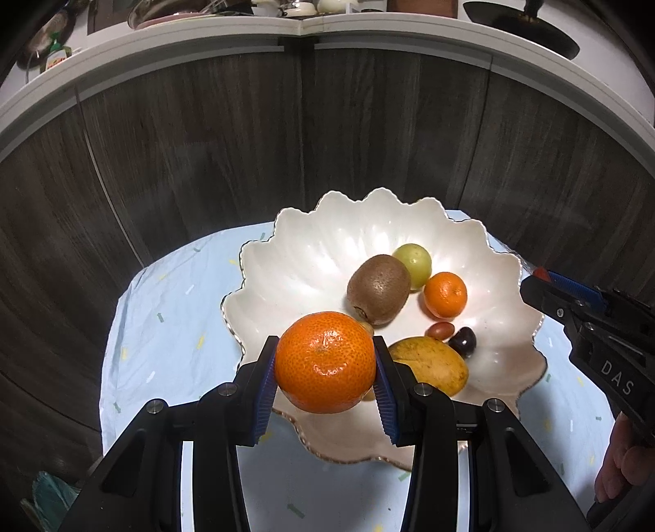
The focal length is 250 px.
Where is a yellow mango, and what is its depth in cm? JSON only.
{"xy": [433, 364], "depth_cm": 17.4}
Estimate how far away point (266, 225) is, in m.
0.36
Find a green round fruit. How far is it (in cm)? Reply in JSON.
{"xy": [414, 264], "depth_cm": 24.0}
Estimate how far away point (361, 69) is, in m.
0.35
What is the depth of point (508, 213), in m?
0.36
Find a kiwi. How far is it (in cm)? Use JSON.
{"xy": [378, 289], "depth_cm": 20.7}
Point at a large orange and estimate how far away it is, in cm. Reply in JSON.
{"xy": [326, 362], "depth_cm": 9.1}
